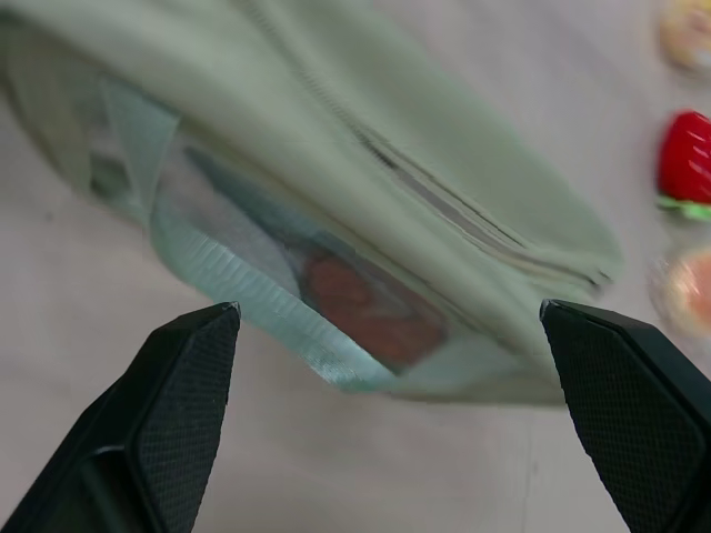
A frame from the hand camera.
how far is the spot at (651, 458) from the spot at (607, 312) in real life
Answer in mm. -> approx. 28 mm
what is distance of the spot at (578, 328) to the camera
Answer in mm. -> approx. 88 mm
Let me know the depth of the spot at (607, 312). Answer in mm. -> approx. 85 mm
For this image, determine the depth of the spot at (624, 409). Answer in mm. -> approx. 72 mm
Compute the depth of the spot at (158, 500) in camera coordinates. Answer in mm. -> approx. 62 mm
